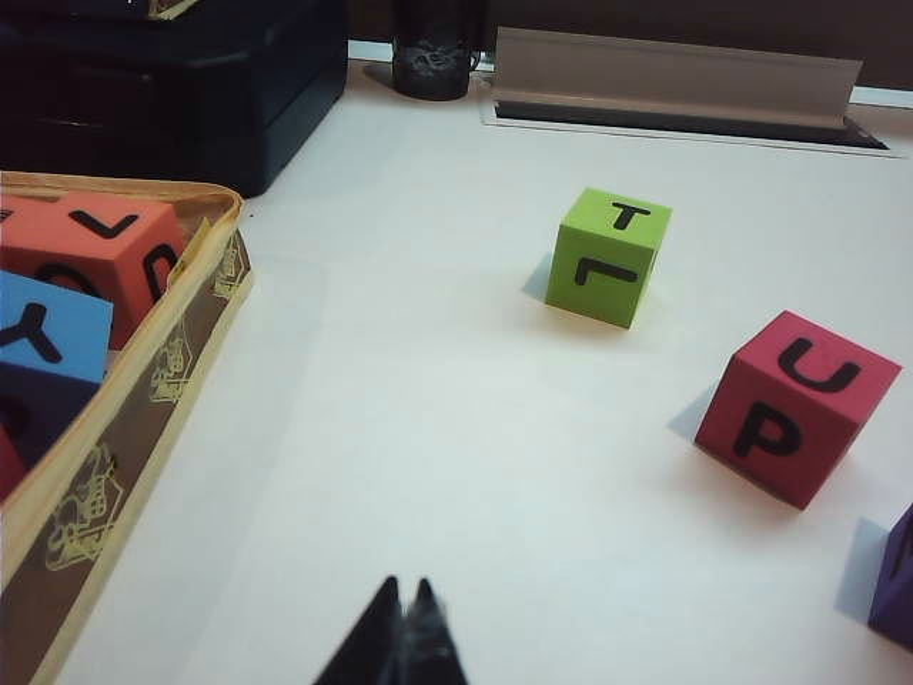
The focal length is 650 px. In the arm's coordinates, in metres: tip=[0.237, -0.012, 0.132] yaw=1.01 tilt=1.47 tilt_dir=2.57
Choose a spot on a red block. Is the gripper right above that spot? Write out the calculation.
Red block: at (798, 407)
Spot straight below the gripper: below the image
Gap right in the image ≈ 0.137 m
Gap up in the image ≈ 0.134 m
Image right, in the arm's axes = (cos(yaw), sin(yaw)) = (cos(1.01), sin(1.01)) = (0.532, 0.847)
Image up, in the arm's axes = (-sin(yaw), cos(yaw)) = (-0.847, 0.532)
Move = gap right · image right + gap up · image up = 0.137 · (0.532, 0.847) + 0.134 · (-0.847, 0.532) = (-0.041, 0.187) m
New position = tip + move = (0.237, -0.012) + (-0.041, 0.187) = (0.196, 0.175) m
Distance to move = √((-0.041)² + 0.187²) = 0.191 m
Lined up (within 0.02 m)? 0.191 ≥ 0.02, so no
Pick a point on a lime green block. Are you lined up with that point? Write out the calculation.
Lime green block: at (609, 257)
Spot straight below the gripper: below the image
Gap right in the image ≈ 0.083 m
Gap up in the image ≈ 0.242 m
Image right, in the arm's axes = (cos(yaw), sin(yaw)) = (cos(1.01), sin(1.01)) = (0.532, 0.847)
Image up, in the arm's axes = (-sin(yaw), cos(yaw)) = (-0.847, 0.532)
Move = gap right · image right + gap up · image up = 0.083 · (0.532, 0.847) + 0.242 · (-0.847, 0.532) = (-0.161, 0.199) m
New position = tip + move = (0.237, -0.012) + (-0.161, 0.199) = (0.076, 0.187) m
Distance to move = √((-0.161)² + 0.199²) = 0.256 m
Lined up (within 0.02 m)? 0.256 ≥ 0.02, so no
